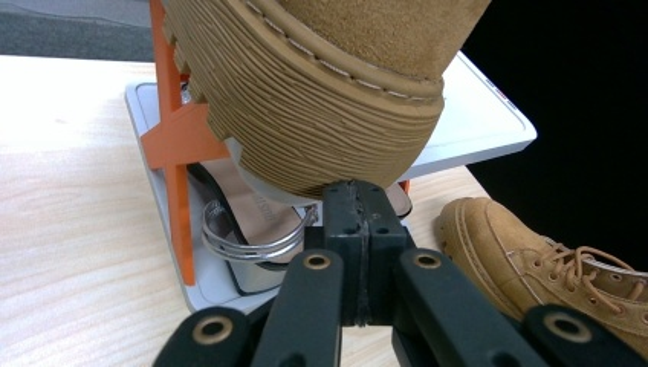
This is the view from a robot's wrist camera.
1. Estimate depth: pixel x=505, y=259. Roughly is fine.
331mm
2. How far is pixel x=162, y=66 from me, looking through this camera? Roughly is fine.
198mm
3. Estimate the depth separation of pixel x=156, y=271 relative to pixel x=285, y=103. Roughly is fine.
140mm
